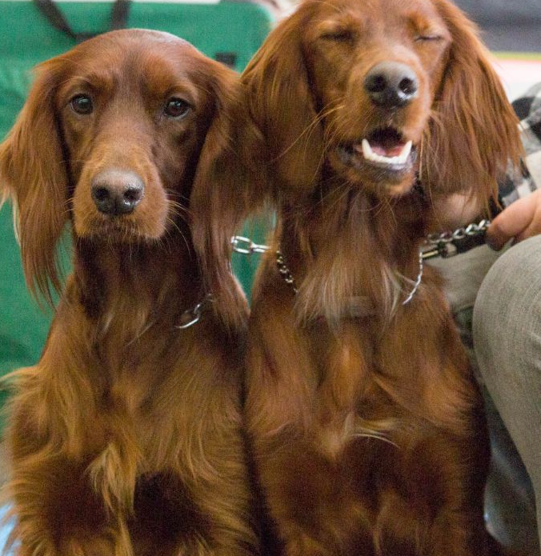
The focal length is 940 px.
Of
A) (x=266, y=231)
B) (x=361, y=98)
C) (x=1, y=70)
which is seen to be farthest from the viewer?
(x=1, y=70)

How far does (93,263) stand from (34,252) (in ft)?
0.27

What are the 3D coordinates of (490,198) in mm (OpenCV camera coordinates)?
(335, -121, 1422)

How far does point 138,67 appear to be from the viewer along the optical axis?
4.17ft

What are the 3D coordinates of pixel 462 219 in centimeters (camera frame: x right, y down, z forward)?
(30, -9, 146)

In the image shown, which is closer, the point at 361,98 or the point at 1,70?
the point at 361,98

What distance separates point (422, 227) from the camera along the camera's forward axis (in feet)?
4.37

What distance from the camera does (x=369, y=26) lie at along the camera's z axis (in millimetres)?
1233

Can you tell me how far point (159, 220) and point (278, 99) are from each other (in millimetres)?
256

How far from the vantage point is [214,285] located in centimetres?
130

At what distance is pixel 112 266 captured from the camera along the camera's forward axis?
4.32ft

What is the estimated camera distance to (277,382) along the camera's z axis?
4.12 ft

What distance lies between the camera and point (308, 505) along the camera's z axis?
1239 millimetres

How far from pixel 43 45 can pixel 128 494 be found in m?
1.34

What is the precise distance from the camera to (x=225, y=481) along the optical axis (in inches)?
50.3

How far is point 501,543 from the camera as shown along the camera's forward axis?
1576mm

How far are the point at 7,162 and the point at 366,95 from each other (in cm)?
55

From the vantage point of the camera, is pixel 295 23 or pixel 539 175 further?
pixel 539 175

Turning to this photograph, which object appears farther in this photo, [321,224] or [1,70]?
[1,70]

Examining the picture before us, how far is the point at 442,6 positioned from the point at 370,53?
0.64 feet

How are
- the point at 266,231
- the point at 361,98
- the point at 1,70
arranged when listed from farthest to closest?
the point at 1,70 → the point at 266,231 → the point at 361,98

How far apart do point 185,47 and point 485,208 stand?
511 millimetres

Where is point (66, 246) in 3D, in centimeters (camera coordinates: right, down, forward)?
(-30, -5, 139)
